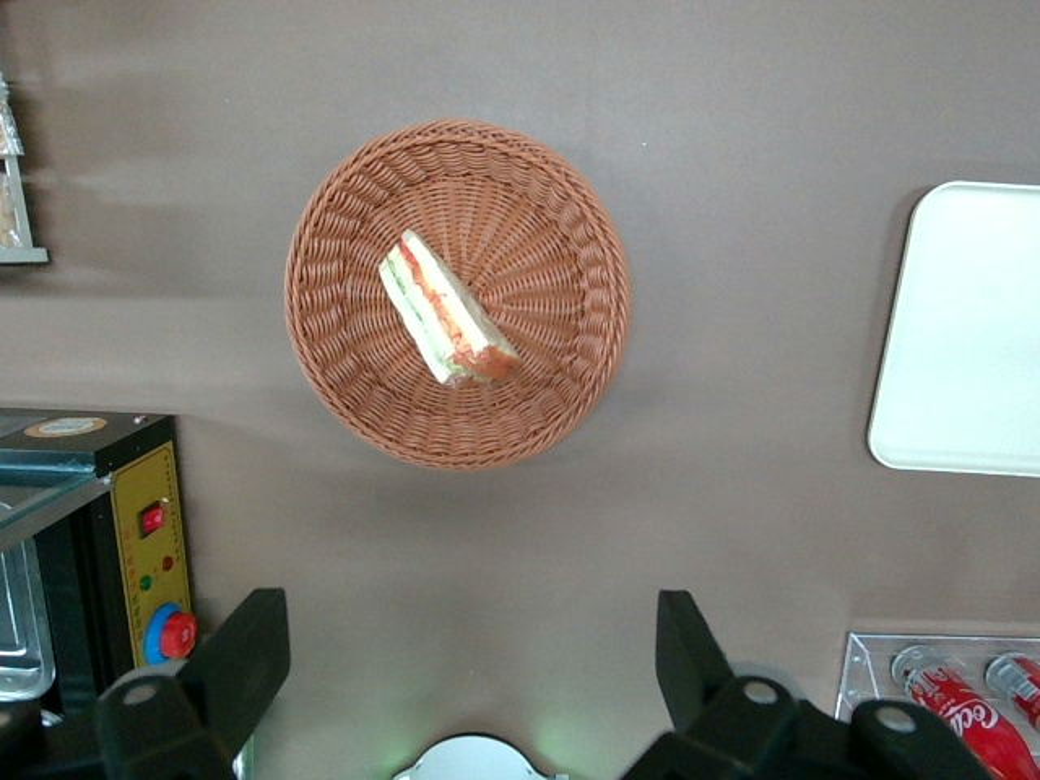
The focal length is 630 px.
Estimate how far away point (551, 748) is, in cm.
70.3
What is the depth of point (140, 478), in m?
0.558
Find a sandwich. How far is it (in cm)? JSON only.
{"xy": [463, 348], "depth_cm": 47.3}
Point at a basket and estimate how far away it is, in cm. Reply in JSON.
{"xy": [493, 199], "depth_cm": 55.1}
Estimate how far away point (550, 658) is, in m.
0.675
